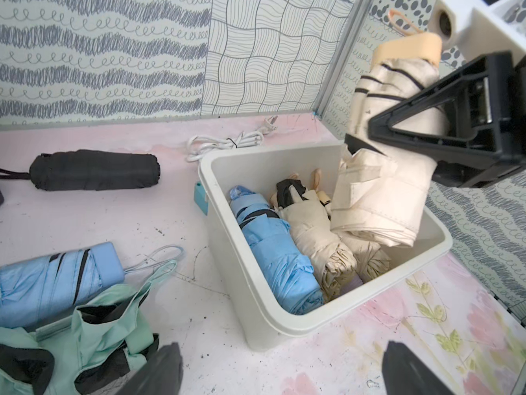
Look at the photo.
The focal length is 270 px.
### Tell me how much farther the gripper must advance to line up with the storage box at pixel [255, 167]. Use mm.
I'd say 280 mm.

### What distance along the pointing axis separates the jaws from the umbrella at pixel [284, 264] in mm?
Roughly 175 mm ahead of the tips.

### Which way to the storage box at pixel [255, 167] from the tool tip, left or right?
left

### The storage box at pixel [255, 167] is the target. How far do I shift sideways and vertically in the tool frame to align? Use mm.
The gripper should go 37 mm left and 26 mm down.

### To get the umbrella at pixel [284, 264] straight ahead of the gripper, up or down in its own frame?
To aim directly at the umbrella at pixel [284, 264], the end effector must shift, in its own frame, down.

